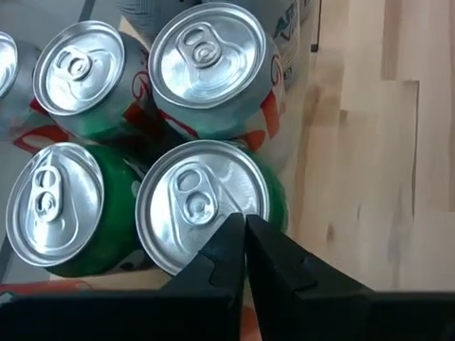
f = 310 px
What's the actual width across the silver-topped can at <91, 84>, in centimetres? 6.8 centimetres.
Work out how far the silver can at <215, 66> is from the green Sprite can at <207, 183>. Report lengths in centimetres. 5.2 centimetres.
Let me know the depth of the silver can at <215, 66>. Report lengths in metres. 0.132 metres.
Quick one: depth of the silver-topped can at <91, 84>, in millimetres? 148 millimetres.
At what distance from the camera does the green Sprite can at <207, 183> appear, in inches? 4.6 inches.
